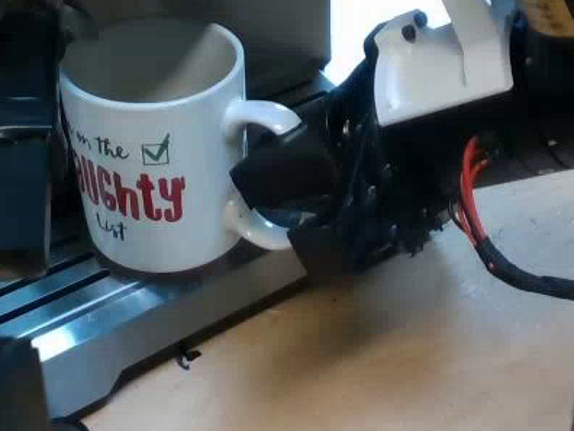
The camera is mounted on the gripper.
How much distance separates the camera from the mug at 150,186 in m? No need to be exact.
It's roughly 0.38 meters from the lens.
Who is nearer to the camera, the bench at 418,404 or the dark handle at 12,171?
The dark handle is closer.
What's the camera's distance to the drip tray at 99,317 in m? No need to be exact.
The depth is 0.40 meters.
The surface at 296,232 and the surface at 126,205: which is further from the camera?
That's the surface at 126,205.
